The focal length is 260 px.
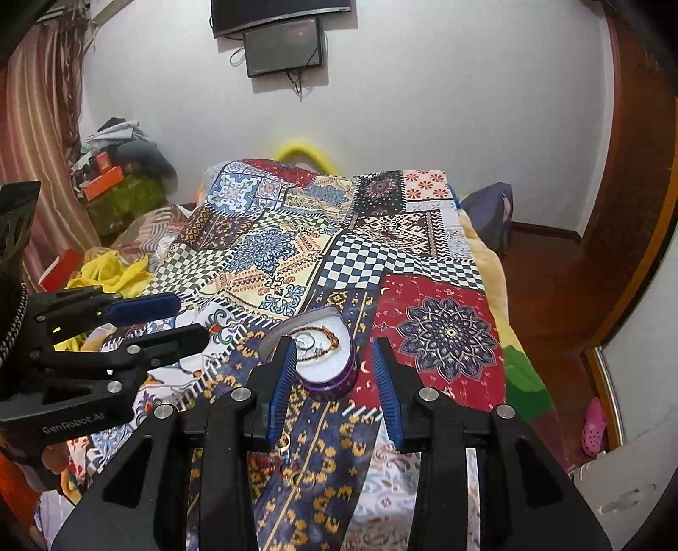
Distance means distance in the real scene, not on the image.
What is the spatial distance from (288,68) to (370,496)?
4.852 feet

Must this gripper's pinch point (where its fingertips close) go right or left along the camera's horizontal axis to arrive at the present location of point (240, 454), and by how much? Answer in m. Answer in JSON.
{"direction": "left", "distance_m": 0.025}

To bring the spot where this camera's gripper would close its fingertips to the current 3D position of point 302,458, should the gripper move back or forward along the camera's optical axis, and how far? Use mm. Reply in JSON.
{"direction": "forward", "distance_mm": 56}

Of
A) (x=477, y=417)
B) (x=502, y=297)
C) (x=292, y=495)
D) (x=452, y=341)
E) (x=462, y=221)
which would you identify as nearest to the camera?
(x=477, y=417)

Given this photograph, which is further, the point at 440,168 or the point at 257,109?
the point at 440,168

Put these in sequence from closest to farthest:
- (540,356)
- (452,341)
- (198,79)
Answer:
(452,341) → (540,356) → (198,79)

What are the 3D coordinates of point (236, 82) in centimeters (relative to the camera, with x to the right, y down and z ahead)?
(-52.1, -108.5, 106.5)

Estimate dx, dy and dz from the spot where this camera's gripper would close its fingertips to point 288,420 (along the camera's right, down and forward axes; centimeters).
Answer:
(-4.0, 9.3, 8.6)

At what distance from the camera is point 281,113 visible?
1.192 meters

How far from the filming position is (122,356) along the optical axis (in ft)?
0.292

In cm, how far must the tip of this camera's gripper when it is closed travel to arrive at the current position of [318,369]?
10.7

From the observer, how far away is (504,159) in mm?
1159

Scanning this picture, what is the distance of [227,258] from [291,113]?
1145 millimetres

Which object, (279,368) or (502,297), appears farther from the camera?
(502,297)

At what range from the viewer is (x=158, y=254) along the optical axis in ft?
2.217

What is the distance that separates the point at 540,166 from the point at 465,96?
66.2 centimetres

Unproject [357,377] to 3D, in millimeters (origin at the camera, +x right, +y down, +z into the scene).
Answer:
(26, 96, 243)

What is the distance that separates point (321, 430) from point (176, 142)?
5.932 ft

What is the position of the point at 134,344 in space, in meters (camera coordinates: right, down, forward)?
(-0.099, 0.032, 0.101)

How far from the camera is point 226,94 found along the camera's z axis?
1112mm

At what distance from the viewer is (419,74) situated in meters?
0.953

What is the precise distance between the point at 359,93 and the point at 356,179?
691 mm

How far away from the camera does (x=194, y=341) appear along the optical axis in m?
0.131

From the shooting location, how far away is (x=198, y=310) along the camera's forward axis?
31.9cm

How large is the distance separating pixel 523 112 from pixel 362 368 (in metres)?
1.611

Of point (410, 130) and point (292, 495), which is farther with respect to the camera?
point (410, 130)

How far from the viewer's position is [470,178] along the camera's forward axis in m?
1.291
